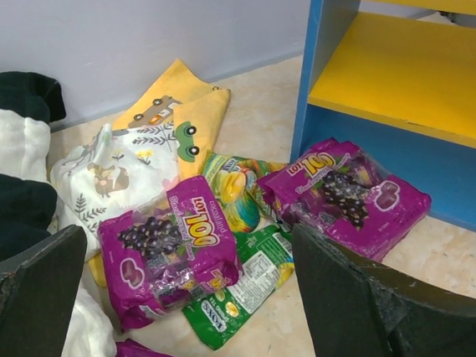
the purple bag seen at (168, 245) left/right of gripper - left
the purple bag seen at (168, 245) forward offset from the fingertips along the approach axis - 14 cm
